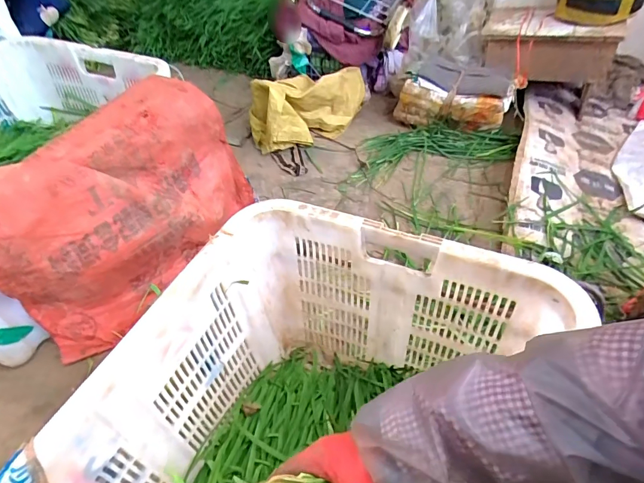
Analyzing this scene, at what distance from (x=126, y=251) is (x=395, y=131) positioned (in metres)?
1.132

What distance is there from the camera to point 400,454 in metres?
0.345

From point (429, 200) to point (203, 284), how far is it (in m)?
0.853

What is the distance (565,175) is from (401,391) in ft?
3.433

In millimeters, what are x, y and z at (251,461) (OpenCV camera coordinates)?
(-108, 337, 615)

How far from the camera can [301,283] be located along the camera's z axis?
708 millimetres

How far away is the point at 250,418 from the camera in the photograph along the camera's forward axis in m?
0.690

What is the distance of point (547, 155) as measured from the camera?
121.4 cm

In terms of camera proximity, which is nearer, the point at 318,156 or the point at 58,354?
the point at 58,354

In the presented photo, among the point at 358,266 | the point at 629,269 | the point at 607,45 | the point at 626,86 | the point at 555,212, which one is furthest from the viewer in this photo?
the point at 626,86

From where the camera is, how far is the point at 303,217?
1.946ft

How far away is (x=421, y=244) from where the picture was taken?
53.4cm

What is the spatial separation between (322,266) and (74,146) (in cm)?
48.3

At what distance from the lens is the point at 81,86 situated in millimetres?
1132

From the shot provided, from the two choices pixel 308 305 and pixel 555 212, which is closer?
pixel 308 305

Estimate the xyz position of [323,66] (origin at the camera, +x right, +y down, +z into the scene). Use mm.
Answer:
(6, -769, 1768)

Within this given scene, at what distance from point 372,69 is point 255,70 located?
56.5 centimetres

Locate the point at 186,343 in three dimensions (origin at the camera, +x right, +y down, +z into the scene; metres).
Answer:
(-0.182, 0.138, 0.542)

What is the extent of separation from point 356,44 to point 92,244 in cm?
132.3

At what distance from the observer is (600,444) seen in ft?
0.889

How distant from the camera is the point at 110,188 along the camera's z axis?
724mm

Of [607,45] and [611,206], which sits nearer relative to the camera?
[611,206]

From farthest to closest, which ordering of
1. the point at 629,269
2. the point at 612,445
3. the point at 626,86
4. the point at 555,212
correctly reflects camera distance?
the point at 626,86 > the point at 555,212 > the point at 629,269 > the point at 612,445
